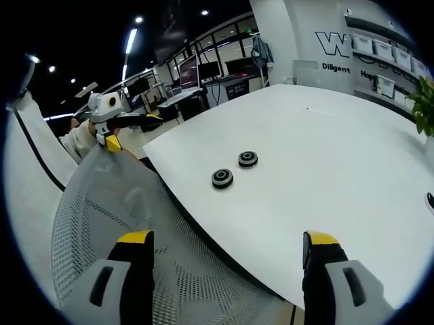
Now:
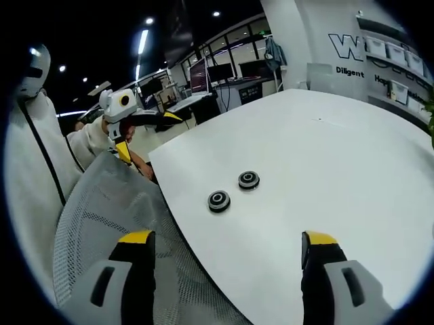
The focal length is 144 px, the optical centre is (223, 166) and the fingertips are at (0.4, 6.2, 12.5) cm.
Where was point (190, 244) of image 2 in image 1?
[198, 220]
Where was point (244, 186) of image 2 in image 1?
[244, 163]
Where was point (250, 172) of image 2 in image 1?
[249, 152]
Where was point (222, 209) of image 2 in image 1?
[226, 185]
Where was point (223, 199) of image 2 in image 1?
[226, 176]
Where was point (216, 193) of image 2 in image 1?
[220, 170]
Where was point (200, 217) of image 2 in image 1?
[204, 195]
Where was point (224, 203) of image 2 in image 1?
[227, 179]
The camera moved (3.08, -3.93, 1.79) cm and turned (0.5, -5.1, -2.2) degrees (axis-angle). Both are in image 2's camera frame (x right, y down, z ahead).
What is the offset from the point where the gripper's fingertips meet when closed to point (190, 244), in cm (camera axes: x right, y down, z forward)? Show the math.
Same point in image 1: (198, 220)
Lens distortion: too large to triangulate
Estimated depth ~ 21.8 cm
Right of the camera ~ -5.6 cm
Down from the camera ~ 13.4 cm
From the fingertips = (right, down, depth) - fingertips = (-5.6, 13.4, 21.8) - (0.4, 6.2, 12.5) = (-6.0, 7.2, 9.3) cm
Between the fingers? no
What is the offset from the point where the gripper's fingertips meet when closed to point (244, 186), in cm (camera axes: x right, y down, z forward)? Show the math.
Same point in image 1: (244, 163)
Lens distortion: small
Without the rotation = (244, 163) rotated by (-0.5, 5.1, 2.2) degrees = (257, 165)
Disparity in y = 165 - 186 = -21 px
Pixels from centre = 165 - 166 = -1 px
Depth = (focal length * move down - pixels from centre * move ahead) / disparity = (144 * (-3.93) - (-1) * 1.79) / (-21) = (-565.92 - (-1.79)) / (-21) = -564.13 / (-21) = 26.9 cm
Right of the camera = (x - centre x) * depth / focal length = (244 - 223) * 26.9 / 144 = 3.9 cm
Down from the camera = (y - centre y) * depth / focal length = (186 - 166) * 26.9 / 144 = 3.7 cm
From the fingertips = (right, down, depth) - fingertips = (3.9, 3.7, 26.9) - (0.4, 6.2, 12.5) = (3.5, -2.5, 14.4) cm
Between the fingers? no
